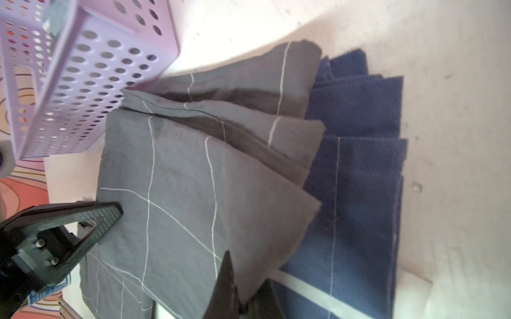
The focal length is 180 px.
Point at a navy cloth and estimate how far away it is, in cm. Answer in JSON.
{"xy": [355, 100], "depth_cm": 9.7}
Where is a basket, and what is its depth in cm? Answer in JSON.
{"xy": [114, 49], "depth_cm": 14.5}
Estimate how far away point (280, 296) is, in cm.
12.0
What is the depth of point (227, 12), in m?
0.149
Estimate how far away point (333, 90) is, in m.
0.102
